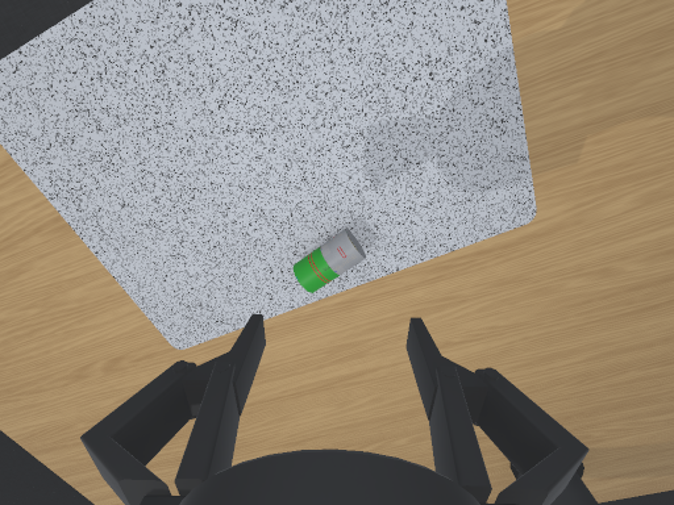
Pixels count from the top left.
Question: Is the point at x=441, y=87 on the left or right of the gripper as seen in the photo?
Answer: Right

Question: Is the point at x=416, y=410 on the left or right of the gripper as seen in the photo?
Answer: Right

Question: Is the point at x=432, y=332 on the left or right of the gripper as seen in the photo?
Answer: Right

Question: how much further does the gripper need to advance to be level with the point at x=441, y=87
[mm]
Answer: Around 148 mm

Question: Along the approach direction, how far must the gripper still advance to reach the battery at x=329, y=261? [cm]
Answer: Around 11.3 cm

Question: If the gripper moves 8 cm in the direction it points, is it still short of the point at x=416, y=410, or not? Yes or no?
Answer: Yes

